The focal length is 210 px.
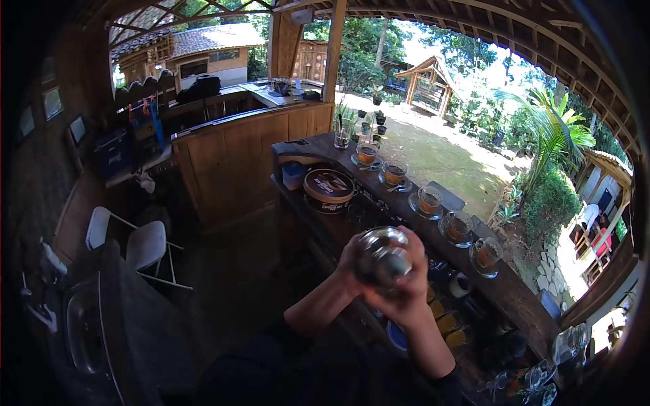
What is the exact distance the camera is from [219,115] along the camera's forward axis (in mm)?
2206

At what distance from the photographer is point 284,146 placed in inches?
34.81

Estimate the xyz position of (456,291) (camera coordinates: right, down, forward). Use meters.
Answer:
(0.449, 0.291, 0.586)

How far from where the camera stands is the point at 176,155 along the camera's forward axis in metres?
1.079

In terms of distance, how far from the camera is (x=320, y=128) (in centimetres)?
174.2

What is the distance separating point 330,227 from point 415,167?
3.538 metres

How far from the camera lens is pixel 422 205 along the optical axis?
648 millimetres

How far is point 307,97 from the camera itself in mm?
1626

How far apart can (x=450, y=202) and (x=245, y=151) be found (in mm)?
1461

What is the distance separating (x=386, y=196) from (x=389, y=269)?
54.5 centimetres

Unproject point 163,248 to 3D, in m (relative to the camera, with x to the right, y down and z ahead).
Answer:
(-1.076, 0.262, 1.022)

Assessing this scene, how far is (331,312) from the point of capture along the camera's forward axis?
1.106 feet

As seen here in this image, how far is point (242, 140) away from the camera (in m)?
1.334

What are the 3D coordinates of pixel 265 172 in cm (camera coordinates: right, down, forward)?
(-51.9, -29.4, 165.1)

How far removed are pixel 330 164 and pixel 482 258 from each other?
32.61 inches

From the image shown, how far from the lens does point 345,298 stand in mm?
335

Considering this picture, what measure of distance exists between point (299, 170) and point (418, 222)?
0.506 m
